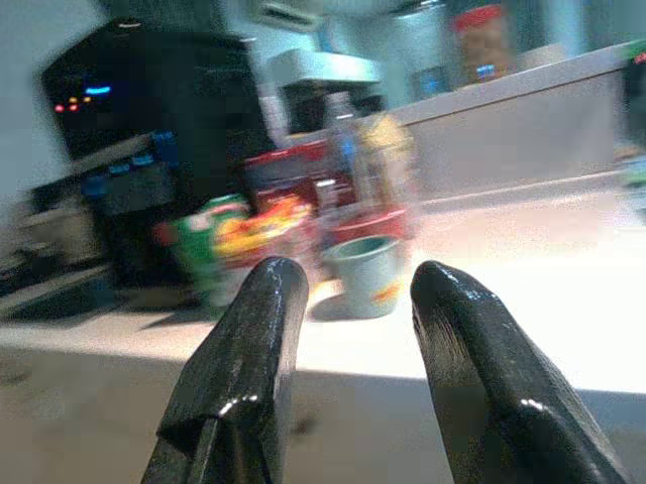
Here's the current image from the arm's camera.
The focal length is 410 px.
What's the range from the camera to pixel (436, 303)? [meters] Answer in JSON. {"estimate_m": 0.08}
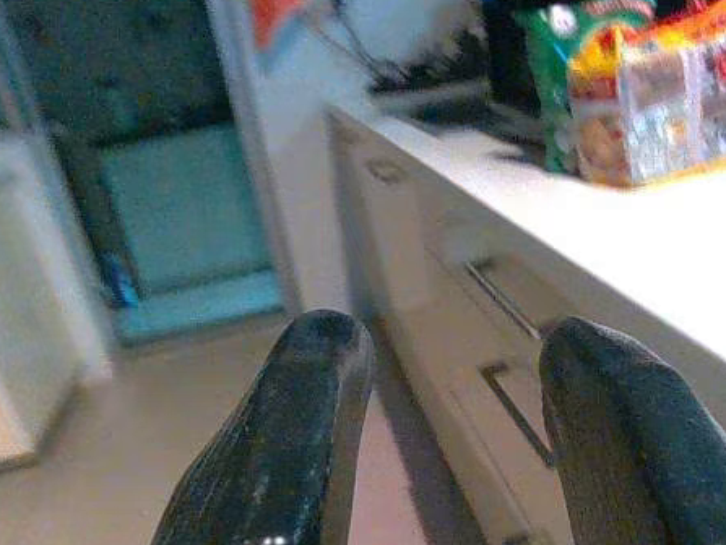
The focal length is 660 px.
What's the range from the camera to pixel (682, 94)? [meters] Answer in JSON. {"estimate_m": 0.51}
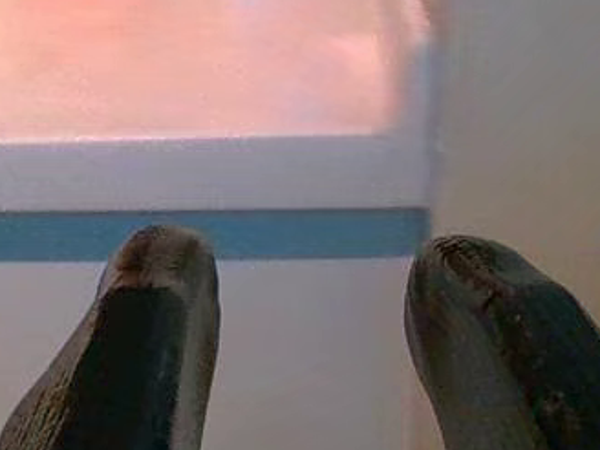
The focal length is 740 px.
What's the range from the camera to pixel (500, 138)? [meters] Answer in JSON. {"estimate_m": 0.26}
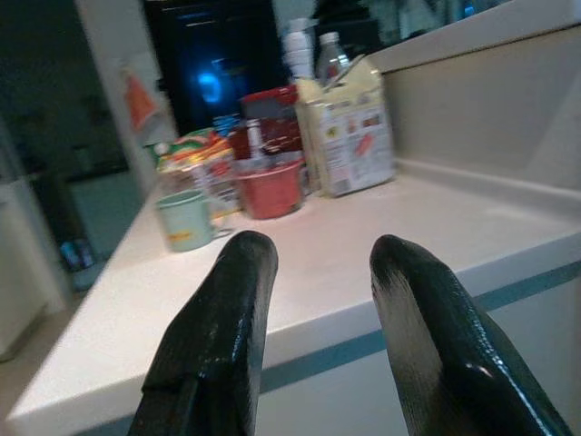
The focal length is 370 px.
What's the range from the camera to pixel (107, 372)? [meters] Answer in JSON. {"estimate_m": 0.32}
